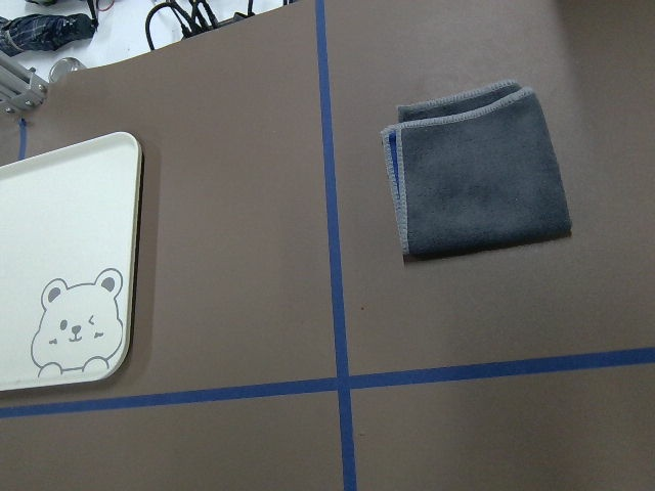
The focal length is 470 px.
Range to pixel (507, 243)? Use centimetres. 36.2
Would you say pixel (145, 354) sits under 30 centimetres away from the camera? No.
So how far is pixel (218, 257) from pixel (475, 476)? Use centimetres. 27.9
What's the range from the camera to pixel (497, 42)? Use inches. 16.3
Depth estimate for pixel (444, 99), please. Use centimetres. 40.6
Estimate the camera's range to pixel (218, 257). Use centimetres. 44.4
